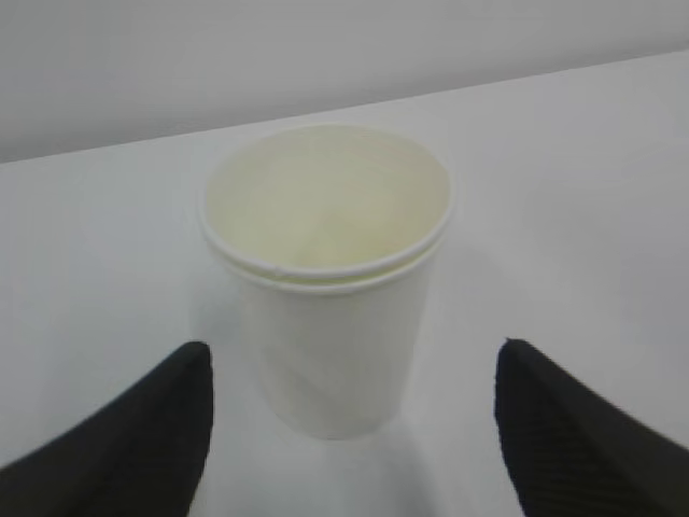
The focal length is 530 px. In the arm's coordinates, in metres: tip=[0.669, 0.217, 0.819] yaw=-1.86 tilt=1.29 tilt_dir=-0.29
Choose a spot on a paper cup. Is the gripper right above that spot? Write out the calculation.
Paper cup: pixel (329, 281)
Going straight down, the gripper lands: below the image
Error right in the image ~ -0.007 m
Error up in the image ~ 0.013 m
Image right, in the arm's axes = (cos(yaw), sin(yaw)) = (cos(-1.86), sin(-1.86)) = (-0.285, -0.958)
Image up, in the arm's axes = (-sin(yaw), cos(yaw)) = (0.958, -0.285)
Move = error right * image right + error up * image up = -0.007 * (-0.285, -0.958) + 0.013 * (0.958, -0.285) = (0.014, 0.003) m
Target = tip + move = (0.669, 0.217) + (0.014, 0.003) = (0.683, 0.220) m
Distance to move = sqrt(0.014**2 + 0.003**2) = 0.014 m
Lined up (within 0.02 m)? 0.014 < 0.02, so yes
